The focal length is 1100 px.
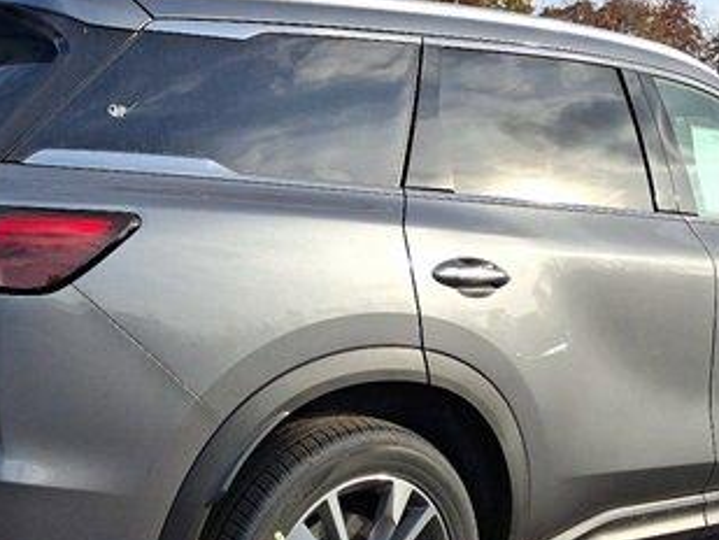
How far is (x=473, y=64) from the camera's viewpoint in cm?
310

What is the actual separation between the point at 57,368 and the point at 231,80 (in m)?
0.84

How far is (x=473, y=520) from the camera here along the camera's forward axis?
282 centimetres

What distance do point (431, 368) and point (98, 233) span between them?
0.87m

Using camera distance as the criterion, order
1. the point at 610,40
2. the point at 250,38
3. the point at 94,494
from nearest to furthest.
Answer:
the point at 94,494, the point at 250,38, the point at 610,40

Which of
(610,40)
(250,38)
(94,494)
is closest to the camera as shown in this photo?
(94,494)

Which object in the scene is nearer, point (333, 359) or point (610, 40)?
point (333, 359)

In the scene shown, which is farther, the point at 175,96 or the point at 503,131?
the point at 503,131

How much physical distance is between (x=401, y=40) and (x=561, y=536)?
1.44m

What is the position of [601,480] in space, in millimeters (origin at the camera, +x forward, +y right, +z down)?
(3104, 684, 595)

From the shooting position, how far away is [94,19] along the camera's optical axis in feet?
8.37

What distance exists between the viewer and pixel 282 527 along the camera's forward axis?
250 cm

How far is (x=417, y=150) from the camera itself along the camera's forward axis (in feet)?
9.51

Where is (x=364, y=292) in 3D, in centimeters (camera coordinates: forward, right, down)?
(258, 1, 5)

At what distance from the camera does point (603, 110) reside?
3385mm

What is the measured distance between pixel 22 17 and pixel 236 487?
48.0 inches

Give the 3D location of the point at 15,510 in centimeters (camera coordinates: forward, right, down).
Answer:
(224, -71, 49)

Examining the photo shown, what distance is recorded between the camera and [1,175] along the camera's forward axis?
7.65 feet

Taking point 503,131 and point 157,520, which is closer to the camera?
point 157,520

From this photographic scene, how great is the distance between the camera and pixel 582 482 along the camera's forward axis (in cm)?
306

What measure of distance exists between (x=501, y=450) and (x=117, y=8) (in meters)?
1.46

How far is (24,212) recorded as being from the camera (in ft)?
7.41

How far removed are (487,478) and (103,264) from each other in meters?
1.25
